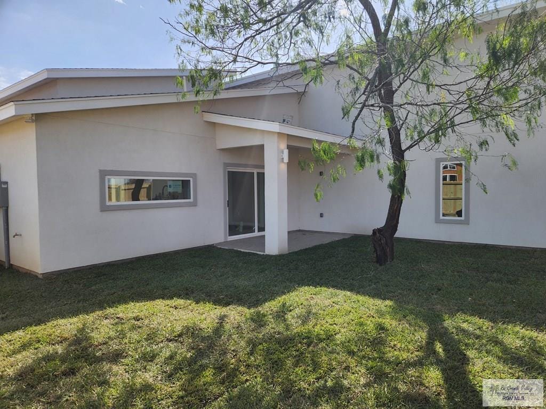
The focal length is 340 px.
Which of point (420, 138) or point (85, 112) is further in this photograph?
point (85, 112)

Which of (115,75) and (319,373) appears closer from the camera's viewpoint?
(319,373)

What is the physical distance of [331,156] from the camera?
4.69 meters

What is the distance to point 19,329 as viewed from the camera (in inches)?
161

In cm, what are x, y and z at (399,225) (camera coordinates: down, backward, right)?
(61, -992, 370)

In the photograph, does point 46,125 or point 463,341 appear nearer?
point 463,341

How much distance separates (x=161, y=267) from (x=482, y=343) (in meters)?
5.72

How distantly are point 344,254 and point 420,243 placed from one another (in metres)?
2.49

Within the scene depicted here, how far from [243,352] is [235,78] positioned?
17.3ft

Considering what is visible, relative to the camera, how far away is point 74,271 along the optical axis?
6.73 metres

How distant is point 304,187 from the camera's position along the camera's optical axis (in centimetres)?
1223

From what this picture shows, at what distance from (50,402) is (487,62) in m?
6.06

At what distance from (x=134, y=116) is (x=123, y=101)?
24.3 inches

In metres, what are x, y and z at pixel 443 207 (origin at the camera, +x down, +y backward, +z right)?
(0.08, -9.22, 4.64)

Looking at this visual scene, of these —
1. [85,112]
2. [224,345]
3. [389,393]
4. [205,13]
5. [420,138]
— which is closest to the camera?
[389,393]

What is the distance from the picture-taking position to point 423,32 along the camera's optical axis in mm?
4930

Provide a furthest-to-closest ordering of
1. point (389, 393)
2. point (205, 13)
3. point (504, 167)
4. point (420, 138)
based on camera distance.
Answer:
point (504, 167), point (205, 13), point (420, 138), point (389, 393)

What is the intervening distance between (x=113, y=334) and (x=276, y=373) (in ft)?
6.65

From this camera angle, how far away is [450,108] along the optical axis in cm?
496

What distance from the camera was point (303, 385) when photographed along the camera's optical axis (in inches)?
116

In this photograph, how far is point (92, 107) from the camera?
652cm

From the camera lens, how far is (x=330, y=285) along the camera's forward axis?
5832 millimetres

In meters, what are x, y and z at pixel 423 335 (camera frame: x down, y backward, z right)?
(1.45, -3.76, 1.67)
